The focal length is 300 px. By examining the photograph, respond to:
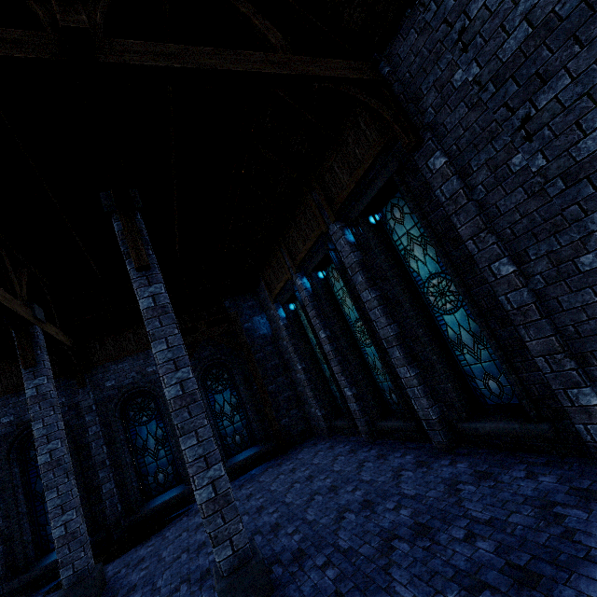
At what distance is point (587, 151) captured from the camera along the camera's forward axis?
3.31 metres

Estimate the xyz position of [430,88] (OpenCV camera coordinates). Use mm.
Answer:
(2035, -3243, 4602)

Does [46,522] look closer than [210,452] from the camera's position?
No

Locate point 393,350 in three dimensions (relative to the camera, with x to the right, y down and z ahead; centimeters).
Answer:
(219, 120, 691)

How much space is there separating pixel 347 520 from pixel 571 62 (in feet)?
23.7

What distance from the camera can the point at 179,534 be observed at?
8336mm

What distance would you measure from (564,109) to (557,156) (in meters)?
0.48

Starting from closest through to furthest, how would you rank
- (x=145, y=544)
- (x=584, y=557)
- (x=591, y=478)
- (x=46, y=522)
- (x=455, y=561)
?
(x=584, y=557) → (x=455, y=561) → (x=591, y=478) → (x=145, y=544) → (x=46, y=522)

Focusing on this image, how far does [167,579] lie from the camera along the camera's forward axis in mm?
6105

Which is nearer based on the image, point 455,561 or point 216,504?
point 455,561

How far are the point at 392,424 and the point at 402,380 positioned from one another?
1.76 metres

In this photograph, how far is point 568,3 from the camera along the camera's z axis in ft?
10.3

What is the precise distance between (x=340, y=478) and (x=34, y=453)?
10.4 metres

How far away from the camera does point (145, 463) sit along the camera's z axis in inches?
433

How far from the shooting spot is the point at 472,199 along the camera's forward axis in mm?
4488

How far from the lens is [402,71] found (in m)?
4.92

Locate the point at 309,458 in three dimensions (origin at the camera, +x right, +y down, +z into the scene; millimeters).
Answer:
(361, 5380, 10039)

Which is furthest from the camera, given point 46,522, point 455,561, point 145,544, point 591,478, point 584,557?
point 46,522

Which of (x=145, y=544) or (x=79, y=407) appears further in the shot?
(x=79, y=407)

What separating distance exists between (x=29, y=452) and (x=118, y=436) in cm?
280

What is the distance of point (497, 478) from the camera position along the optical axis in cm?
475

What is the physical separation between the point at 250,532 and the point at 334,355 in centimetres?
492

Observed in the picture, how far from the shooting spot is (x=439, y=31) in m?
4.27
